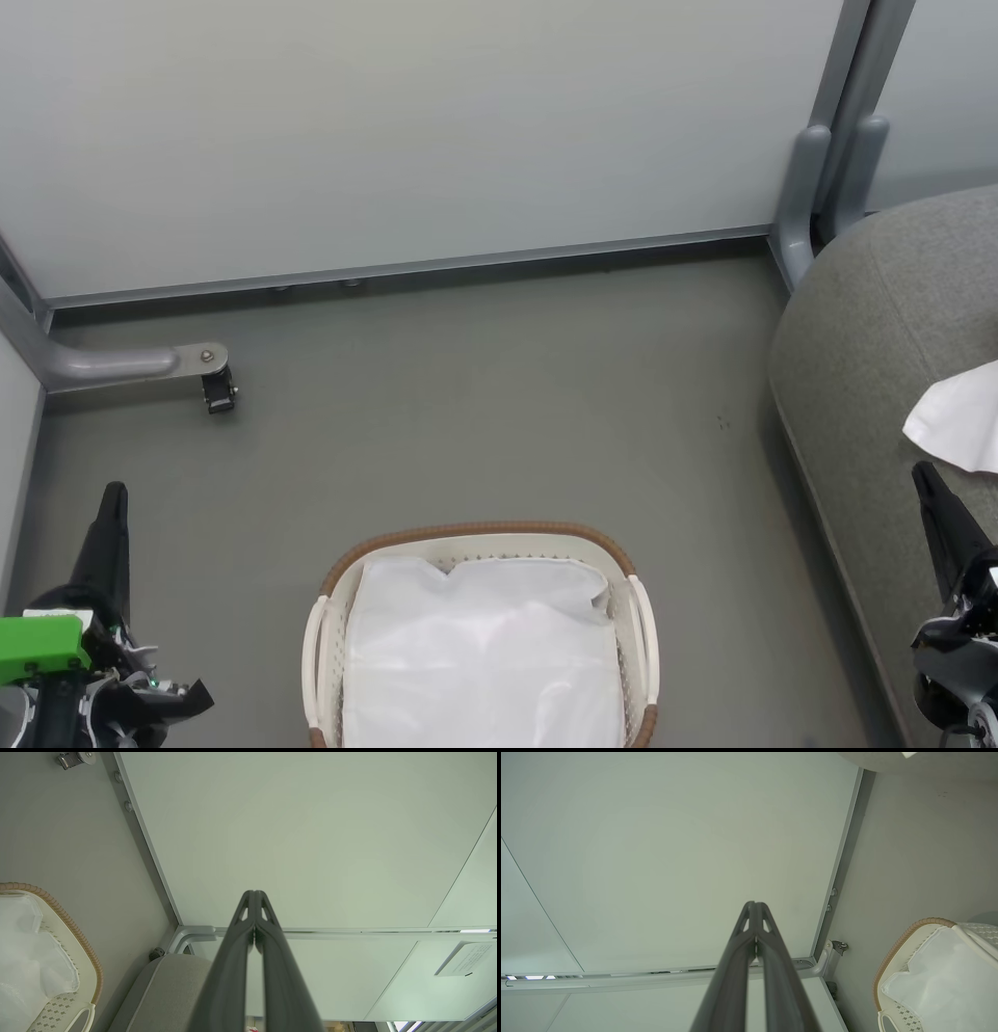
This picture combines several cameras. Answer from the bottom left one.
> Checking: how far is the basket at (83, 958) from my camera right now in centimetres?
approximately 37.2 cm
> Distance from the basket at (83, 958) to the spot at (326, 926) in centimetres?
approximately 84.7 cm
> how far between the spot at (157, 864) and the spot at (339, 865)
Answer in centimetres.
approximately 67.9 cm
